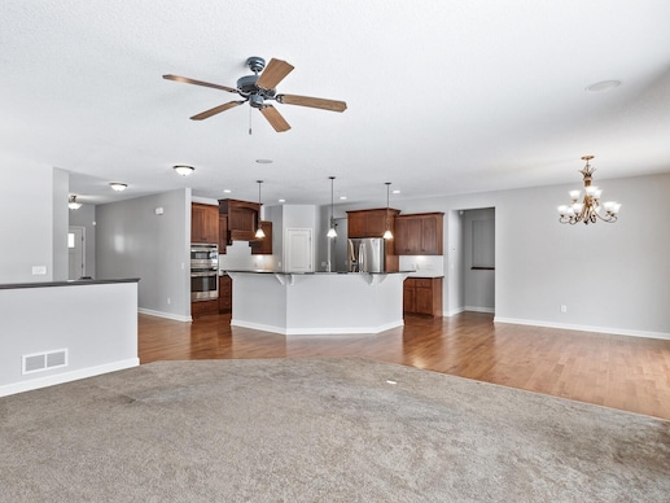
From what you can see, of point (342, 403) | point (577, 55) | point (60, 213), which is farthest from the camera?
point (60, 213)

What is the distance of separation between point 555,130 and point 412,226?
5.01 meters

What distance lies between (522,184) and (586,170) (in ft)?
5.66

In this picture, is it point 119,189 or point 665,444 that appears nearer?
point 665,444

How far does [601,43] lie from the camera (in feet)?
8.43

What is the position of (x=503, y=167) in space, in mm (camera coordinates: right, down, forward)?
(2488, -1240, 5997)

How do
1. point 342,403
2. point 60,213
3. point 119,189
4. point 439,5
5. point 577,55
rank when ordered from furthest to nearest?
point 119,189 → point 60,213 → point 342,403 → point 577,55 → point 439,5

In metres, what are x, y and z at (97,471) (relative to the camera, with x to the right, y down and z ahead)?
(-1.44, 1.33, 2.25)

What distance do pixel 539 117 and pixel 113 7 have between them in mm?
3617

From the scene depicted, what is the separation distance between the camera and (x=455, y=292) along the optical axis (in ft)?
30.0

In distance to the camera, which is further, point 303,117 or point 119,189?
point 119,189

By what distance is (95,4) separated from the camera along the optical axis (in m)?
2.01

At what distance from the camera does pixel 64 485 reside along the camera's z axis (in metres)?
2.09

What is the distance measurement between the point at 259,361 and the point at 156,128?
2.93 meters

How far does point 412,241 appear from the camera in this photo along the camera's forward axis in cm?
919

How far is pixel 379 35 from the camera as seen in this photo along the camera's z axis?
2.39 metres

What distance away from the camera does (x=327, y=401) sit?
3501mm

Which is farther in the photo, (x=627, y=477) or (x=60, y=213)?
(x=60, y=213)

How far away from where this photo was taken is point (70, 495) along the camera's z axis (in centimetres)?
201

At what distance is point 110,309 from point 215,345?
171cm

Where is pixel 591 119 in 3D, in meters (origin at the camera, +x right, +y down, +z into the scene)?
(2.47, -1.27, 3.96)

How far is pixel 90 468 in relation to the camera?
7.45 ft

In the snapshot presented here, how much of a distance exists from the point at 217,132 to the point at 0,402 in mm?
3259
